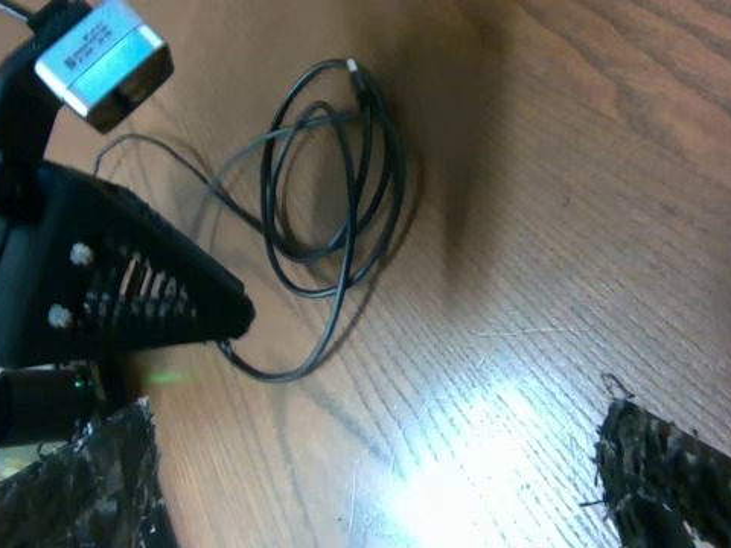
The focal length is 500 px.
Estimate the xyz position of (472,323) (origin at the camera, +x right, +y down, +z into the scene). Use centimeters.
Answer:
(4.9, 2.2, 22.4)

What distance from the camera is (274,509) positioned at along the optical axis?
0.959 feet

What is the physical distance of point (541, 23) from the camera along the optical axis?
0.22 m

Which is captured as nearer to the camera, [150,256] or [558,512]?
[150,256]

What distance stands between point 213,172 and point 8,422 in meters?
0.25

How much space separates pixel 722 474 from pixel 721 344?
119 millimetres

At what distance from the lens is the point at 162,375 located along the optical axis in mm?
401

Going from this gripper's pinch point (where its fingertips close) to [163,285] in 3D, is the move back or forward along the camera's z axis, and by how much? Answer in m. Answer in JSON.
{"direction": "forward", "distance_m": 0.074}

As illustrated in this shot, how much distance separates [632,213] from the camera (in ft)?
0.61

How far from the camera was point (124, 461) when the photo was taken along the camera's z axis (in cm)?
8.7

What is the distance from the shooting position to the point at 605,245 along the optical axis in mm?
191

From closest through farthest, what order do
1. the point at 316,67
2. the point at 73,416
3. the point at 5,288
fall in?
the point at 5,288 → the point at 316,67 → the point at 73,416

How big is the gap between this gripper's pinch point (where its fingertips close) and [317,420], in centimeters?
19.3

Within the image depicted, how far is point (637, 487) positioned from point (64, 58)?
0.20 metres

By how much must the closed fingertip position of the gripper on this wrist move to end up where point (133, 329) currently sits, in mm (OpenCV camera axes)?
(-79, -16, 72)

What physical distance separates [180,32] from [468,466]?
1.505 ft

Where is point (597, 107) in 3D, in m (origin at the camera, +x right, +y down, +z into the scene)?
(0.095, -0.068, 0.200)

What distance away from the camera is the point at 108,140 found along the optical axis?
0.55 meters

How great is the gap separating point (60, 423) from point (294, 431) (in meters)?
0.24

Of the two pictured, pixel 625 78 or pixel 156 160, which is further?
pixel 156 160

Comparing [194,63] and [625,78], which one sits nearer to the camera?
[625,78]

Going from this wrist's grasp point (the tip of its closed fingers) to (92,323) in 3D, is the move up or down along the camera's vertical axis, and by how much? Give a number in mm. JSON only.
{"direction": "up", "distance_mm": 18}

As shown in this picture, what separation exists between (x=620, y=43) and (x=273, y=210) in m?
0.22

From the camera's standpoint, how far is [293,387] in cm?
29.6

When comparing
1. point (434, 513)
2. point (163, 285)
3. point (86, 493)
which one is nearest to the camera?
point (86, 493)

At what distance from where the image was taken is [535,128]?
0.22 metres

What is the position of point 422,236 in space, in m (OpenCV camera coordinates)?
(0.029, -0.019, 0.249)
